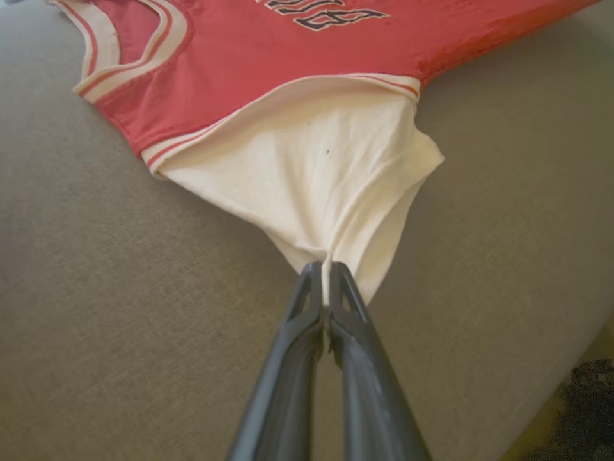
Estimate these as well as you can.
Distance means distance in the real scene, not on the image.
The distance from the spot at (25, 279) to the spot at (148, 164) is 3.1 inches.
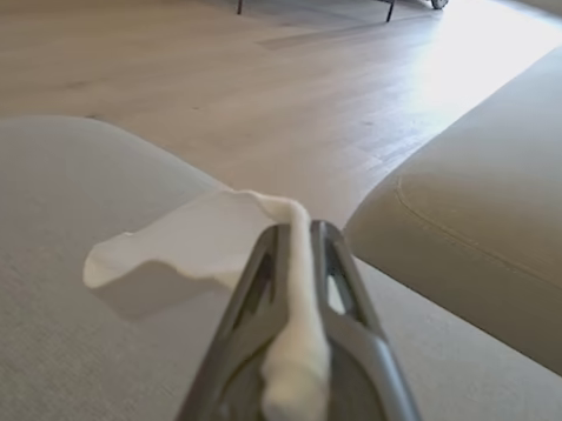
The distance from the spot at (379, 52) to the spot at (160, 54) is 28.0 inches.
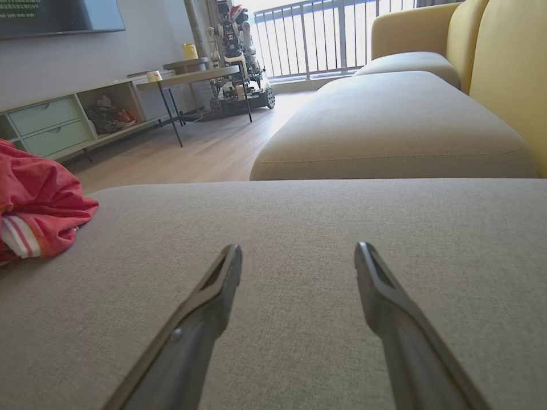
The distance from the spot at (379, 101) to the spot at (119, 168) is 64.8 inches.
